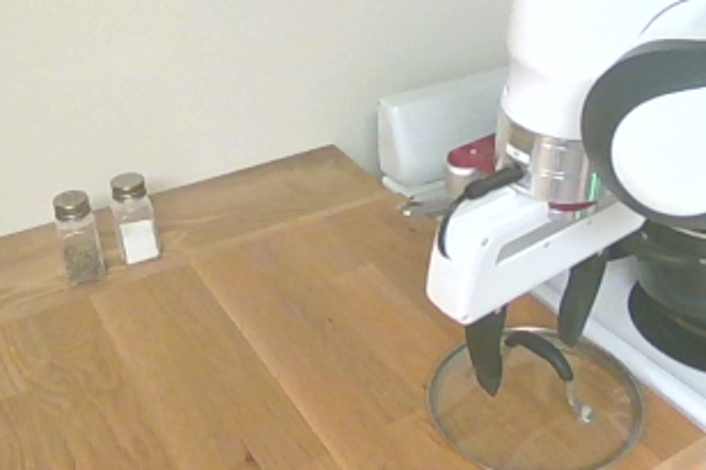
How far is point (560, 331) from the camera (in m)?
0.724
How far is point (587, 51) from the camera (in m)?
0.528
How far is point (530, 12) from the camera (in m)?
0.537
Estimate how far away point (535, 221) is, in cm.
59.2
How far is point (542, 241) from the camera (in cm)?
60.8
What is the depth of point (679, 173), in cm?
43.4
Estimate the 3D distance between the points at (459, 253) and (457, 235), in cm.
1.2
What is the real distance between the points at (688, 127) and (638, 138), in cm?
2.4
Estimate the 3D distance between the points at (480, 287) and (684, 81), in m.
0.214
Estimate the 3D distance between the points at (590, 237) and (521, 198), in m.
0.088
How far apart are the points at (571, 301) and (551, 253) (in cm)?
10.0
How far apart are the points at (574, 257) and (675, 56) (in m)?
0.244
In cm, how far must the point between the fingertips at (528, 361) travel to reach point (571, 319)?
4.7
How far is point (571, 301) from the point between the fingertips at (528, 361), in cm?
5.6
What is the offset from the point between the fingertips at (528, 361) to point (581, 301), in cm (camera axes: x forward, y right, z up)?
-0.4, 3.9, 4.6
